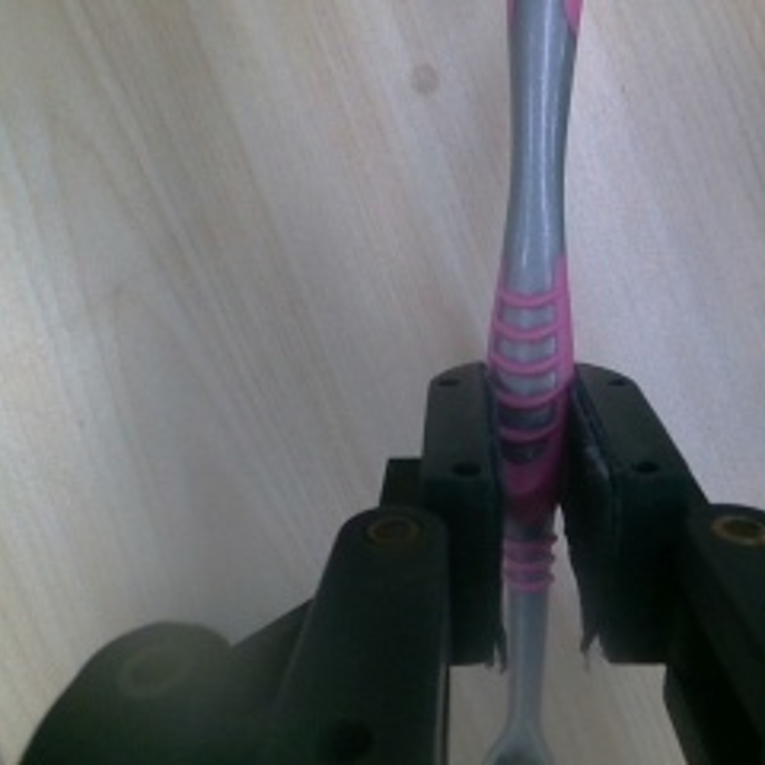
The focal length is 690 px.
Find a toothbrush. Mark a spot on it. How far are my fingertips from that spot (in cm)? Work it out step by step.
Where the fingertips would meet: at (521, 435), depth ≈ 11.2 cm
Toothbrush: at (530, 310), depth ≈ 8.9 cm
Ahead = object depth - fingertip depth = 8.9 - 11.2 = -2.3 cm
Right of the fingertips ≈ -0.1 cm
Down from the fingertips ≈ -1.8 cm
Distance = √(ahead² + right² + down²) = √((-2.3)² + (-0.1)² + (-1.8)²) = 2.9 cm
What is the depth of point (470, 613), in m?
0.08
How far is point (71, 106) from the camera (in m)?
0.15
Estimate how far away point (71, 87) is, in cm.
15.2
